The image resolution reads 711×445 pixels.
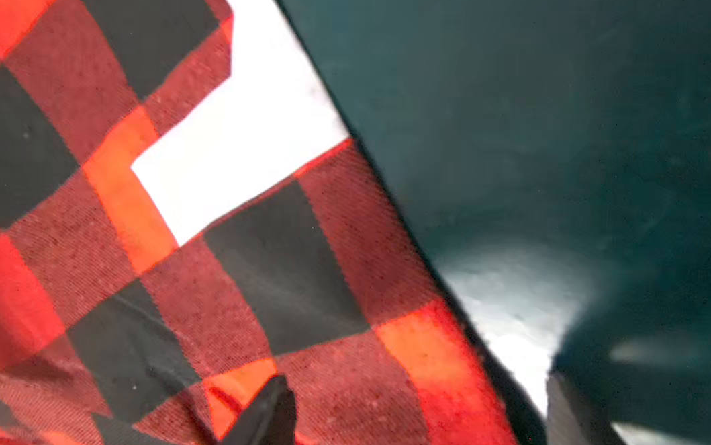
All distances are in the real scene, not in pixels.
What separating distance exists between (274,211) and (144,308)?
71mm

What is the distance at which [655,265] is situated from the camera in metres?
0.080

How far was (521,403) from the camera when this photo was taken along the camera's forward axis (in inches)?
4.18

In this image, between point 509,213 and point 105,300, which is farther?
point 105,300

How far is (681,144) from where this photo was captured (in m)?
0.071

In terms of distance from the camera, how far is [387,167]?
0.102 m

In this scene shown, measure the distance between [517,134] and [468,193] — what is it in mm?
16

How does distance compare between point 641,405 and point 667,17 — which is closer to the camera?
point 667,17

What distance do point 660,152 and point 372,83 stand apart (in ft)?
0.187

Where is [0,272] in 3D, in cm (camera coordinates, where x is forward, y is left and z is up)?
(19.5, 13.5, -1.6)

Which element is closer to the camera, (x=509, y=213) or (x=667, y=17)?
(x=667, y=17)

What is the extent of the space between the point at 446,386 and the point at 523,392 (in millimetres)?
19

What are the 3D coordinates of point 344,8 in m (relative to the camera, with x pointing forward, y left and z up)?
(0.093, 0.002, 0.043)

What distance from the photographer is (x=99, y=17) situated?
126 millimetres

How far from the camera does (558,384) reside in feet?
0.294

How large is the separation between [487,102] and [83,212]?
0.465 ft

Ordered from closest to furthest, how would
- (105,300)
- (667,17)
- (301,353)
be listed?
(667,17) < (301,353) < (105,300)

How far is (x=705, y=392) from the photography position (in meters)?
0.084

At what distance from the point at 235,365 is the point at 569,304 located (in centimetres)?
10.2

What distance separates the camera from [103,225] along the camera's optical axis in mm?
161

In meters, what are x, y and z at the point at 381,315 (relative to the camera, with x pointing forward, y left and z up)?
(0.117, -0.007, -0.021)

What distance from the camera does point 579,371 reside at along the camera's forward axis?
9.6 centimetres

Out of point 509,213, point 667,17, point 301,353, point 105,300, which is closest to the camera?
point 667,17
